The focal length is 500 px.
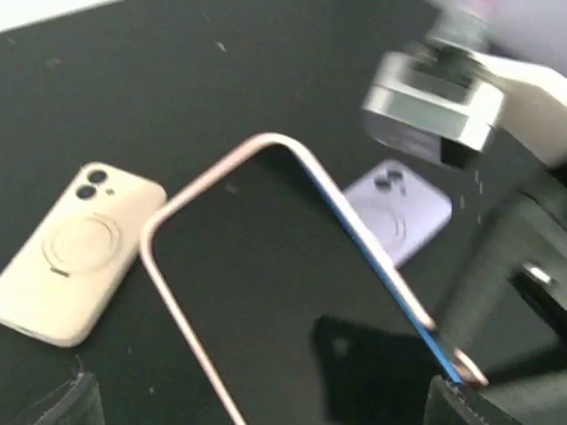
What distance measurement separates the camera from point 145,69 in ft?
1.720

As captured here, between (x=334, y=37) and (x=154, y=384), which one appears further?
(x=334, y=37)

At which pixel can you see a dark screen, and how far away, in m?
(286, 347), 0.170 m

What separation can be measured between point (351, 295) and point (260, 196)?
0.047 metres

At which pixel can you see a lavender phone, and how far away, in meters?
(403, 209), 0.433 meters

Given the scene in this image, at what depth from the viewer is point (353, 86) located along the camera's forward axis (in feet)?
1.804

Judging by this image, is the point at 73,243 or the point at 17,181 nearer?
the point at 73,243

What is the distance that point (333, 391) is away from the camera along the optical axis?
0.165 metres

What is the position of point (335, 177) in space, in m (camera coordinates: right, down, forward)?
(0.047, -0.031, 0.461)

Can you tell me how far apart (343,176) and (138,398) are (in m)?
0.260

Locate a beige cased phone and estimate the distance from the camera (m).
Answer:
(74, 255), 0.362 m

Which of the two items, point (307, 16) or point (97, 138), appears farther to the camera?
point (307, 16)

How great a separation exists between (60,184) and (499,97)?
35.9 cm

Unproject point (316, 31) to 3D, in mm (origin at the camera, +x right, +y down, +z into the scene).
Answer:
(39, -215, 610)

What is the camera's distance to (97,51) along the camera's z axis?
0.533 metres

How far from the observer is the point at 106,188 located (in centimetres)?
40.4

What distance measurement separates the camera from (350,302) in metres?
0.167

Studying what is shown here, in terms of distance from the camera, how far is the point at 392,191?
1.457 feet

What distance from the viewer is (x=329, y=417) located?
16.4 centimetres

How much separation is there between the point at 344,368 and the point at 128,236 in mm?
259
